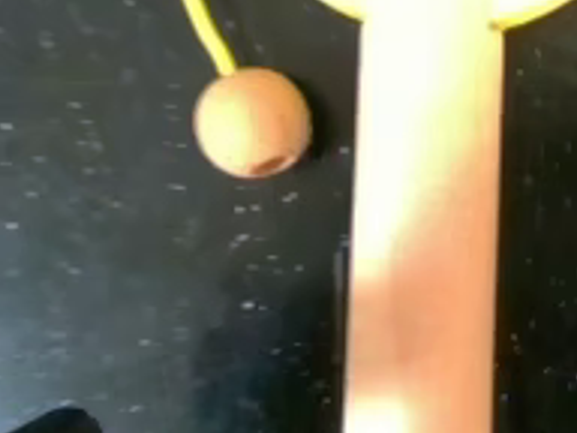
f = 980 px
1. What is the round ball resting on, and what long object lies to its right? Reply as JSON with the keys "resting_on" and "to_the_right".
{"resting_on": "dark surface", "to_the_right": "flat, light-coloured stick"}
2. How far is the point at [458, 205] from where the picture was taken? [inches] Answer in JSON.
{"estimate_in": 4.1}
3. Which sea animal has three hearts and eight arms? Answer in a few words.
An octopus
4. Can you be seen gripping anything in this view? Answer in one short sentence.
No, nothing is seen in my grip.
5. Give me the range from the camera to the bead at [253, 124]. [inches] Answer in JSON.
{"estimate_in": 4.5}
6. Along the optical axis, what's the offset from the spot at [428, 37] to the point at [136, 380]? [inches] Answer in JSON.
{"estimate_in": 1.0}
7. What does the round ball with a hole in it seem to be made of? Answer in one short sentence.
It seems to be made of wood.
